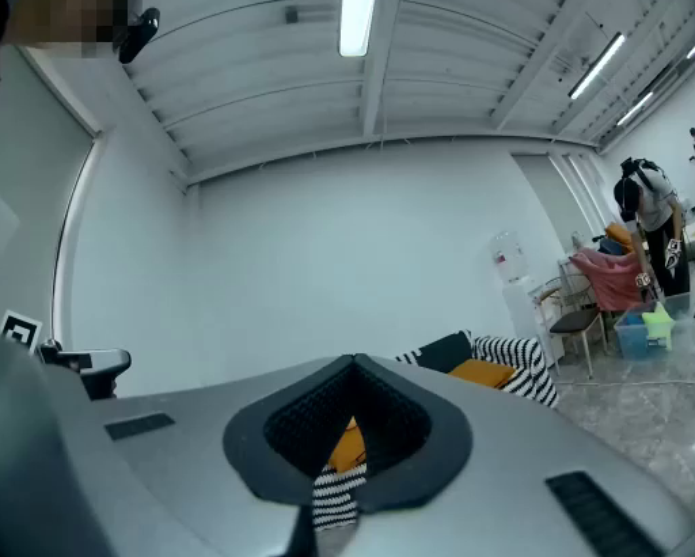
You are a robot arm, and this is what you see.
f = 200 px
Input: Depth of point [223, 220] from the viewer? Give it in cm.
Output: 161.7
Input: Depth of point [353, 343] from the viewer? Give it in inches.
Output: 57.2
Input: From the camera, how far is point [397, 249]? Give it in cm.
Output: 160.0
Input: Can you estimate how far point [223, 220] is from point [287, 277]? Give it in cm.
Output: 81.7
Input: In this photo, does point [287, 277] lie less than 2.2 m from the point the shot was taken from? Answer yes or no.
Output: yes
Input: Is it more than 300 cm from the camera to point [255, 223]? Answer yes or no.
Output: no
